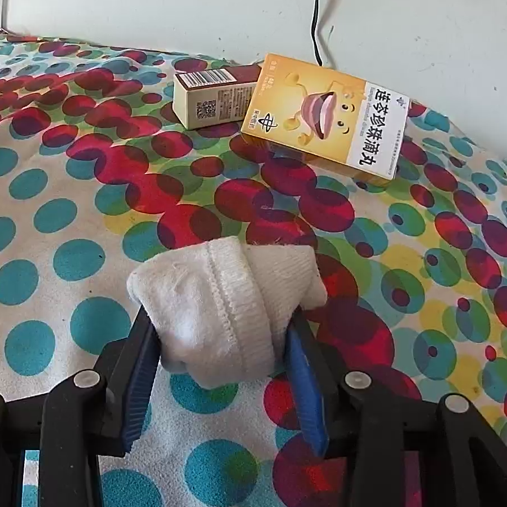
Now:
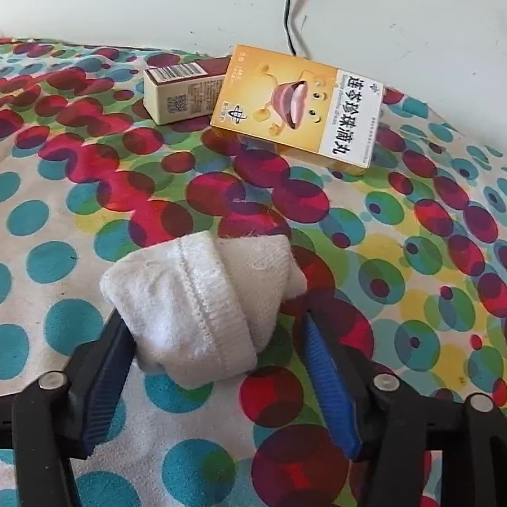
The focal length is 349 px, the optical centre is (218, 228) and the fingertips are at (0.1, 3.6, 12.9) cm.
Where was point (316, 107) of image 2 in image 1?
[344, 118]
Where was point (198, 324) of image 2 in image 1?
[223, 325]
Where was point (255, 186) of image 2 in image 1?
[282, 194]
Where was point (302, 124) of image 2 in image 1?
[330, 134]
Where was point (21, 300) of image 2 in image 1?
[47, 297]
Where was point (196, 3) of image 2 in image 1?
[224, 10]
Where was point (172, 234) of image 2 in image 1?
[201, 237]
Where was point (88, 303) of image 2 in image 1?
[116, 302]
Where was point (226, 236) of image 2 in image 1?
[254, 242]
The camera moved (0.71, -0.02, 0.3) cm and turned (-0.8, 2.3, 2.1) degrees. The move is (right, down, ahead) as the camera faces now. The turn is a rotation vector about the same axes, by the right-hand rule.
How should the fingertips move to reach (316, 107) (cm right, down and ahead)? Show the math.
In image 1: (344, 118)
Lens distortion: too large to triangulate
Depth ≈ 17.4 cm
Right of the camera ≈ 5.2 cm
Down from the camera ≈ -6.5 cm
Offset = (right, down, depth) − fingertips = (5.2, -6.5, 17.4) − (0.1, 3.6, 12.9) = (5.1, -10.1, 4.5) cm
Would closing now pinch that exact spot? no
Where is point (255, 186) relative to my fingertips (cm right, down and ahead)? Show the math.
In image 1: (282, 194)
Lens distortion: too large to triangulate
Depth ≈ 18.8 cm
Right of the camera = (x − centre x) × depth / focal length = (255 − 218) × 18.8 / 349 = 2.0 cm
Down from the camera = (y − centre y) × depth / focal length = (186 − 228) × 18.8 / 349 = -2.3 cm
Offset = (right, down, depth) − fingertips = (2.0, -2.3, 18.8) − (0.1, 3.6, 12.9) = (1.9, -5.9, 5.9) cm
Would closing now pinch that exact spot? no
